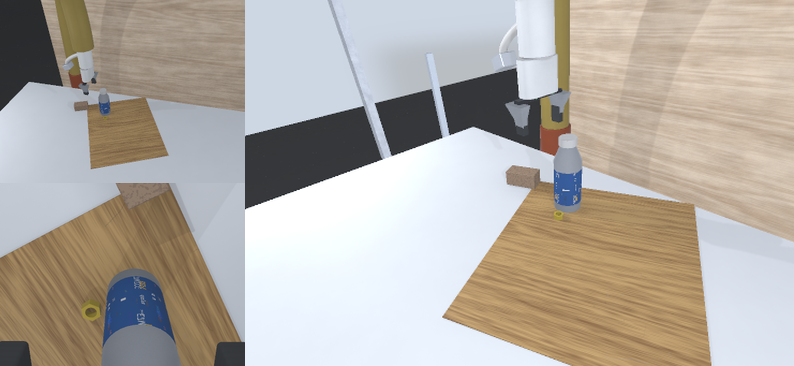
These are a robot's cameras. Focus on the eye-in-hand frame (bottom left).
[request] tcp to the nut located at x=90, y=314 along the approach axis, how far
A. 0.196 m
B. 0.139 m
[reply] B. 0.139 m
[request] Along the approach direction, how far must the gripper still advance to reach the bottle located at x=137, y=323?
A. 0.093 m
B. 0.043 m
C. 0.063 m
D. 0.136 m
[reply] C. 0.063 m
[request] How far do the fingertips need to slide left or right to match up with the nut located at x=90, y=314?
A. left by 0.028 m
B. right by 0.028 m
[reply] A. left by 0.028 m
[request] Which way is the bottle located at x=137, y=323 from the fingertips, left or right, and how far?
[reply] Right by 0.010 m
